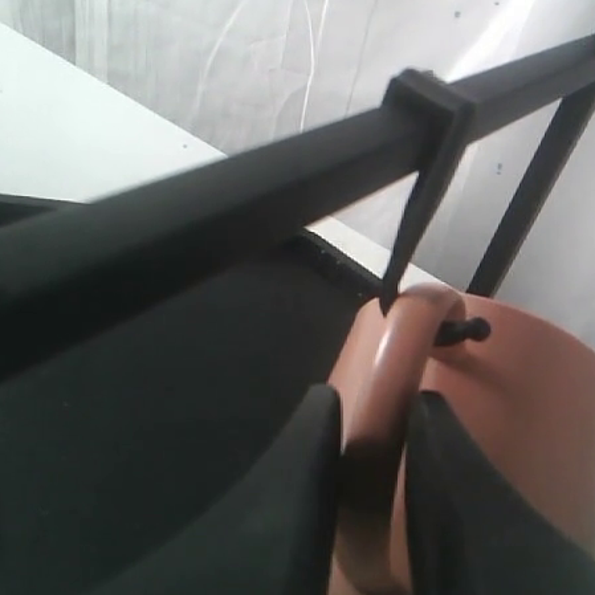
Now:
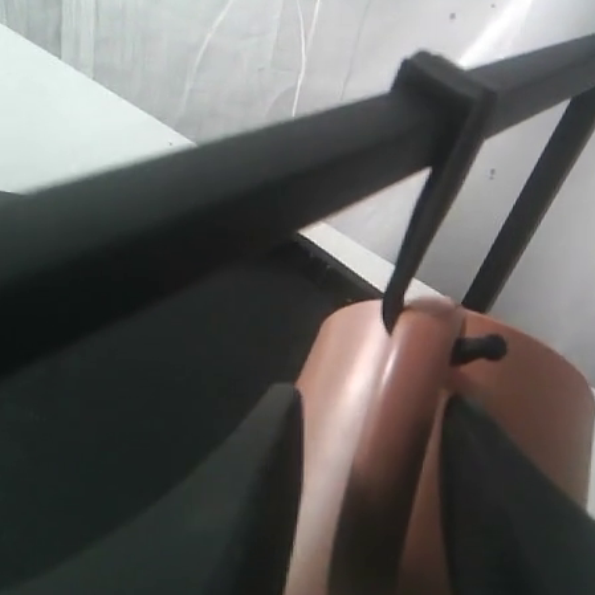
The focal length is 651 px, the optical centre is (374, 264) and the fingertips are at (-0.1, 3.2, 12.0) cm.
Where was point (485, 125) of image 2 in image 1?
[467, 132]
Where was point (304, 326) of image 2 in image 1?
[316, 319]
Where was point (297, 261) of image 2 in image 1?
[309, 258]
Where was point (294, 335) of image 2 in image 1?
[308, 327]
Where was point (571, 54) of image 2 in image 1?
[554, 62]
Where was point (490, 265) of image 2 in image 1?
[492, 255]
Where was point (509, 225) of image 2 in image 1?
[508, 218]
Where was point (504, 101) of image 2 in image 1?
[482, 111]
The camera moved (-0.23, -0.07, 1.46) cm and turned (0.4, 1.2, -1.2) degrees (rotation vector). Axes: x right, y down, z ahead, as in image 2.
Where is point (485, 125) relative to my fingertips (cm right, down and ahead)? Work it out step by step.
In image 1: (467, 132)
Lens distortion: small
Corrected for the turn = (467, 132) rotated by (-0.4, -1.2, 1.2) degrees = (456, 139)
Disparity in x = 456 − 485 = -29 px
Pixels from centre = 456 − 374 = 82 px
Depth = (focal length × move right − pixels from centre × move ahead) ÷ disparity = (651 × (-0.23) − 82 × 1.46) ÷ (-29) = (-149.73 − 119.72) ÷ (-29) = -269.45 ÷ (-29) = 9.3 cm
Right of the camera = (x − centre x) × depth ÷ focal length = (485 − 374) × 9.3 ÷ 651 = 1.6 cm
Down from the camera = (y − centre y) × depth ÷ focal length = (125 − 264) × 9.3 ÷ 651 = -2.0 cm
Offset = (right, down, depth) − fingertips = (1.6, -2.0, 9.3) − (-0.1, 3.2, 12.0) = (1.7, -5.2, -2.7) cm
Between the fingers? no
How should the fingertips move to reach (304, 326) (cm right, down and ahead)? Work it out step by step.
In image 1: (316, 319)
Lens distortion: small
Corrected for the turn = (316, 319) rotated by (-0.4, -1.2, 1.2) degrees = (301, 322)
Disparity in y = 322 − 326 = -4 px, too small to triangulate
Estimated depth ≈ 28.2 cm
Right of the camera = (x − centre x) × depth ÷ focal length = (304 − 374) × 28.2 ÷ 651 = -3.0 cm
Down from the camera = (y − centre y) × depth ÷ focal length = (326 − 264) × 28.2 ÷ 651 = 2.7 cm
Offset = (right, down, depth) − fingertips = (-3.0, 2.7, 28.2) − (-0.1, 3.2, 12.0) = (-2.9, -0.5, 16.2) cm
Between the fingers? no
